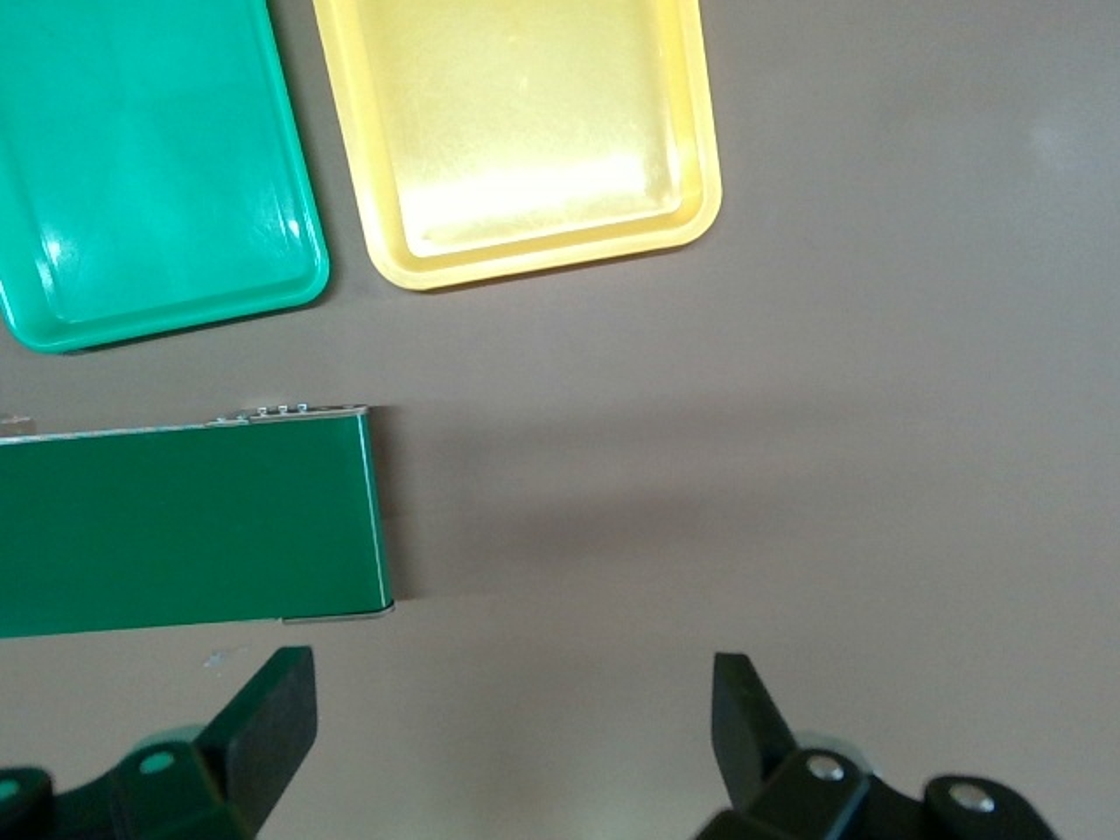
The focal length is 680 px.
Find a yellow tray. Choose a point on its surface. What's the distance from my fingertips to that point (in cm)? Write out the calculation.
Where the fingertips would meet: pixel (519, 669), depth ≈ 16.4 cm
Yellow tray: pixel (527, 135), depth ≈ 50.6 cm
Ahead = object depth - fingertip depth = 50.6 - 16.4 = 34.2 cm
Right of the fingertips ≈ -1.7 cm
Down from the fingertips ≈ -27.5 cm
Distance = √(ahead² + right² + down²) = √(34.2² + (-1.7)² + (-27.5)²) = 43.9 cm
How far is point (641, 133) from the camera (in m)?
0.505
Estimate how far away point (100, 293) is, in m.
0.528
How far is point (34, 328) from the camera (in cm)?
51.6
